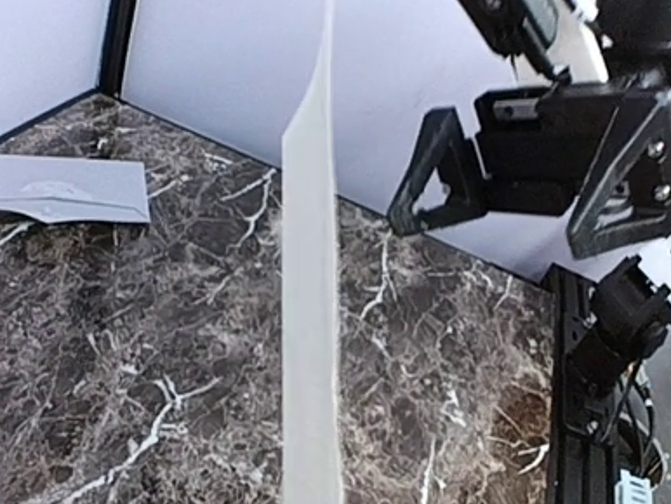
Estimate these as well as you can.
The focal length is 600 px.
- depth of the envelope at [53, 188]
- 60.5 cm.
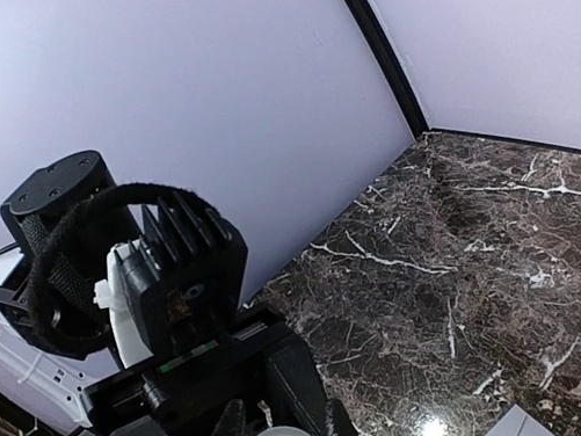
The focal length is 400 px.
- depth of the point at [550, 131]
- 56.2 cm.
